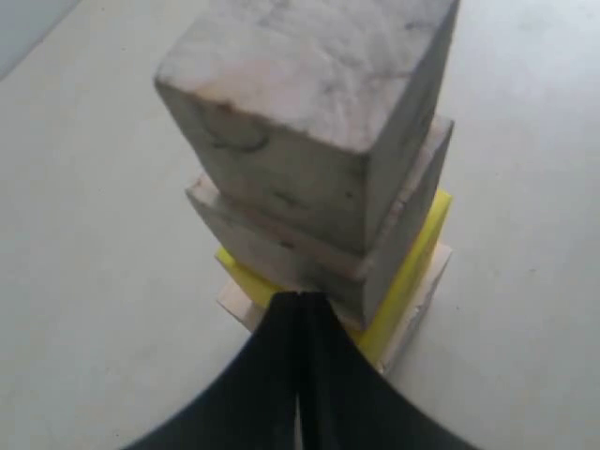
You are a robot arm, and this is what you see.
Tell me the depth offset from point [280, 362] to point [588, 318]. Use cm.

17.9

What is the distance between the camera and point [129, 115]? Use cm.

38.2

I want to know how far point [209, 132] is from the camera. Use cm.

8.2

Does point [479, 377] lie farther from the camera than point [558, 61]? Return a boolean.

false

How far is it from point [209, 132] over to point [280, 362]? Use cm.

4.3

